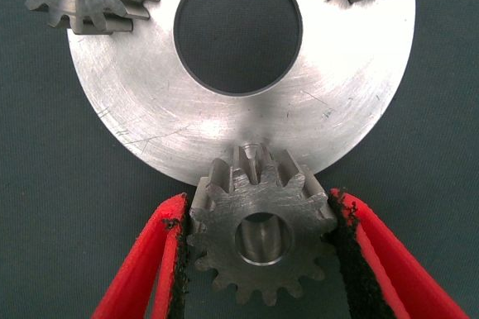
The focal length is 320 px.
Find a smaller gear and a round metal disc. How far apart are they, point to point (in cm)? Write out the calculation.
Smaller gear: pixel (271, 244), depth ≈ 9.3 cm
Round metal disc: pixel (175, 124), depth ≈ 13.5 cm
Offset in the image plane ≈ 4.9 cm
Depth offset = 13.5 − 9.3 = 4.2 cm
Total distance = √(offset in the image plane² + depth offset²) = √(4.9² + 4.2²) = 6.5 cm
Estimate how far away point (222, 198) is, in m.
0.083
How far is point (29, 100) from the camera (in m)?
0.141
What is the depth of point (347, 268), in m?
0.079
